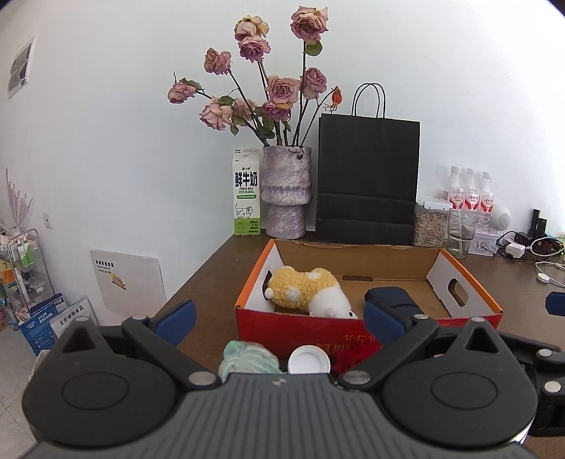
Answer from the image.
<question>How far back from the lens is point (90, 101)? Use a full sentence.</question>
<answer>Relative to the camera, point (90, 101) sits at a depth of 775 mm.</answer>
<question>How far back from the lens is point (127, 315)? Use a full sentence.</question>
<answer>Relative to the camera, point (127, 315) sits at a depth of 1077 mm.</answer>
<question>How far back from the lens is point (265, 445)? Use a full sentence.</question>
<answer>Relative to the camera, point (265, 445) sits at a depth of 38 mm.</answer>
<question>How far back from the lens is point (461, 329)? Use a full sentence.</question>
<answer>Relative to the camera, point (461, 329) sits at a depth of 80 mm.</answer>
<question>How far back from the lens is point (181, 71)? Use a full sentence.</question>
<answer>Relative to the camera, point (181, 71) sits at a depth of 699 mm.</answer>
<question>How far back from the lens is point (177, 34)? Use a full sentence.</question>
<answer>Relative to the camera, point (177, 34) sits at a depth of 654 mm.</answer>
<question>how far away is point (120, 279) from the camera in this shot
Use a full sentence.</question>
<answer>Measured from the camera, point (120, 279) is 1008 mm away.</answer>
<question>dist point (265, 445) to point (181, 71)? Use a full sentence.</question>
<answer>The straight-line distance between point (265, 445) and point (181, 71) is 936 mm.</answer>
